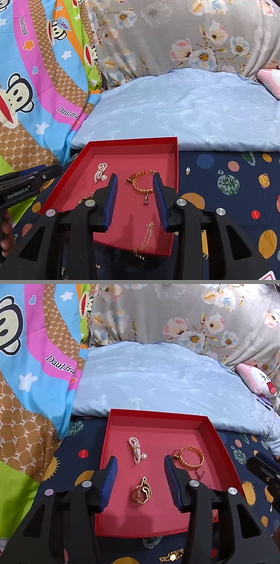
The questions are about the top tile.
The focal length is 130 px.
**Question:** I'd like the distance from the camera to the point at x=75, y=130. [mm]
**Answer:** About 451 mm from the camera.

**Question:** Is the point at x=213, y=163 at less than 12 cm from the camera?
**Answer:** No

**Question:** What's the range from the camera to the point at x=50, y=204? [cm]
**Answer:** About 20 cm from the camera.

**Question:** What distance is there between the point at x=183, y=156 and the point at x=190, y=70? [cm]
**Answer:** I get 83 cm.

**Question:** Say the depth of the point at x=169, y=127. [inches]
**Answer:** Roughly 14 in.

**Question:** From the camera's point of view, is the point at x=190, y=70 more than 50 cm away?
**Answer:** Yes

